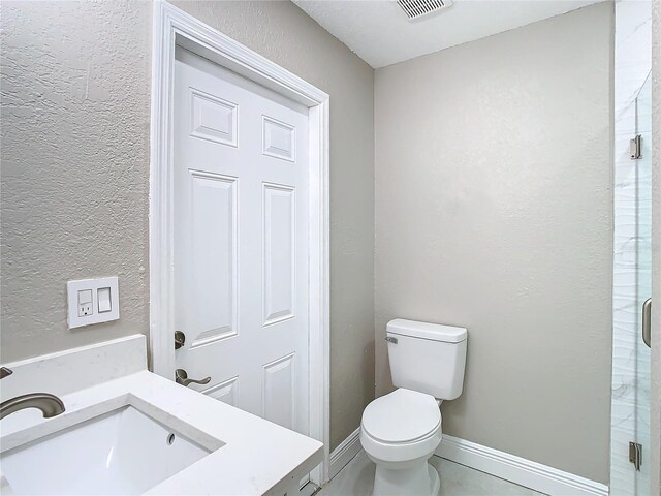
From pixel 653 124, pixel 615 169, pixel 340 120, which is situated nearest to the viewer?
pixel 653 124

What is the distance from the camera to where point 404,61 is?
209 centimetres

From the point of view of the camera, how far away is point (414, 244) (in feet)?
6.82

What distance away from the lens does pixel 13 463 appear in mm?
710

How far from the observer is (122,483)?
0.77 m

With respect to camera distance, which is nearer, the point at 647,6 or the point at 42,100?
the point at 42,100

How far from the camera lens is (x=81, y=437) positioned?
2.63 feet

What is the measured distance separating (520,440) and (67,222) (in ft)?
6.99

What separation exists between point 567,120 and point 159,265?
6.10 feet

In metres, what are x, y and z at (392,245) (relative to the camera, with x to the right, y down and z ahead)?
(0.38, -0.02, 2.15)

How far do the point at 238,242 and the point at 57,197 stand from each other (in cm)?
66

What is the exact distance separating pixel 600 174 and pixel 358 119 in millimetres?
1223

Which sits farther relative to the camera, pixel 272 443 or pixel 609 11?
pixel 609 11

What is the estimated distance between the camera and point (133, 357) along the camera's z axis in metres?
1.00

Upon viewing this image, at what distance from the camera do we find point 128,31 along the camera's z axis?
1.00 m

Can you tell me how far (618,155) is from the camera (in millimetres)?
1527

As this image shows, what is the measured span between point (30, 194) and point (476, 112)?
1915mm

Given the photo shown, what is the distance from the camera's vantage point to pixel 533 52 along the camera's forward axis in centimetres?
175

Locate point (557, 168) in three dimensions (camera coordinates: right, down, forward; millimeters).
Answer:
(1086, -378, 1694)

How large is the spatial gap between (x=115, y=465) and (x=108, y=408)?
125mm

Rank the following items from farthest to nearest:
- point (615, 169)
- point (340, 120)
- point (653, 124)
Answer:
point (340, 120) → point (615, 169) → point (653, 124)

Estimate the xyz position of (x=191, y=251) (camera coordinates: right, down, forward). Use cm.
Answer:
(-50, 1, 128)

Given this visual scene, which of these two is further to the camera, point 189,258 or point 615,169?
point 615,169
